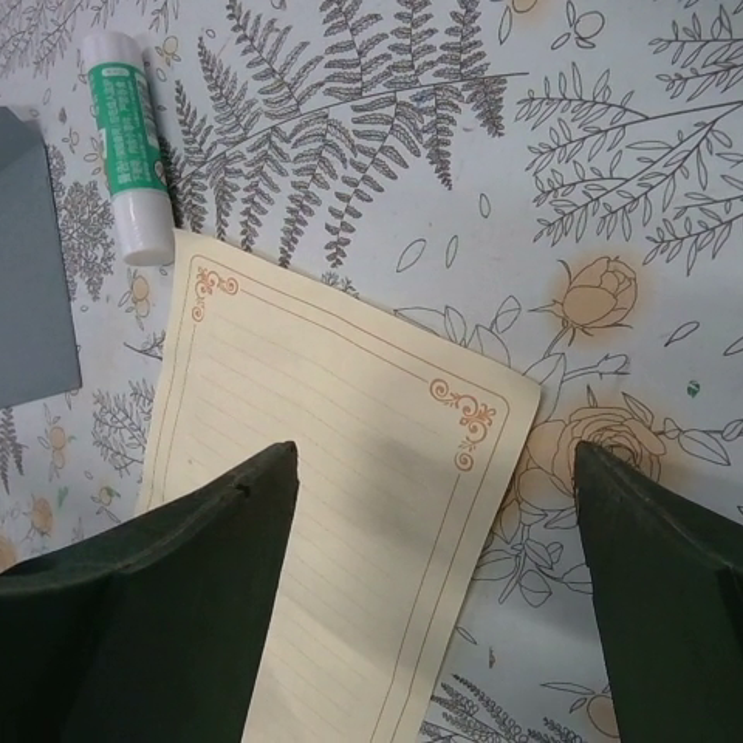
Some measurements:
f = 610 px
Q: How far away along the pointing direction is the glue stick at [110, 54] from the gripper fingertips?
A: 14 cm.
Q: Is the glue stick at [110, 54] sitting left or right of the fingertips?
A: Left.
